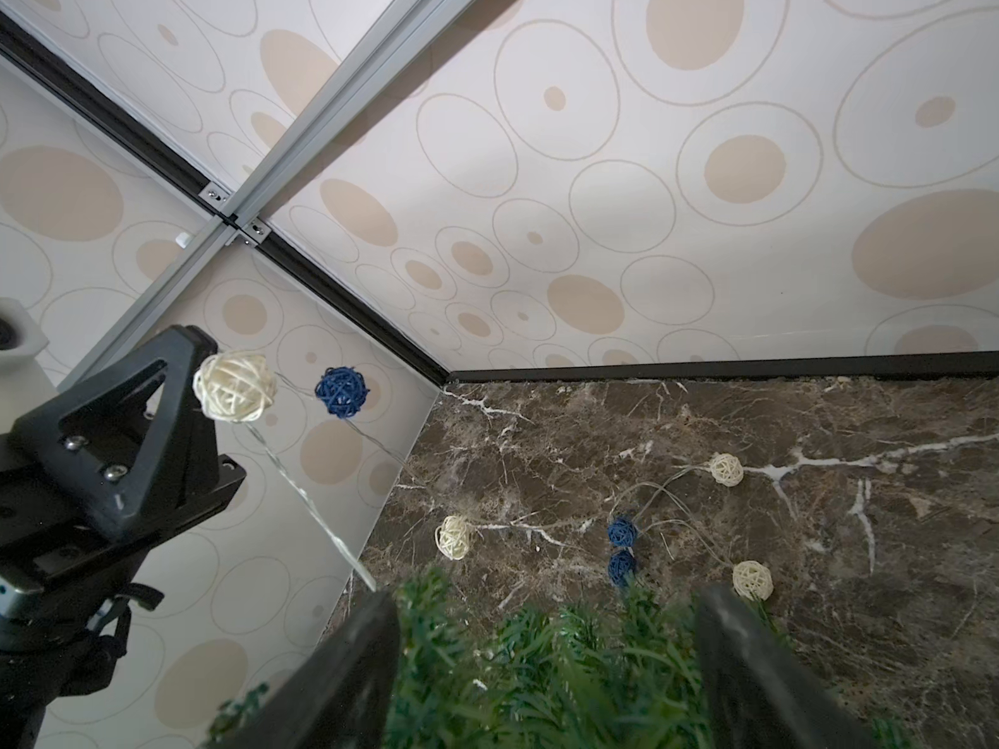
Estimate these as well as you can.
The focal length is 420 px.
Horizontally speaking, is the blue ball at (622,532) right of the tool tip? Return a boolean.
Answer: true
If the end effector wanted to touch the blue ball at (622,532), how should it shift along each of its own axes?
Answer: right 78 mm; down 260 mm; forward 270 mm
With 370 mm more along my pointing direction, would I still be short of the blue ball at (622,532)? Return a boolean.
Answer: false
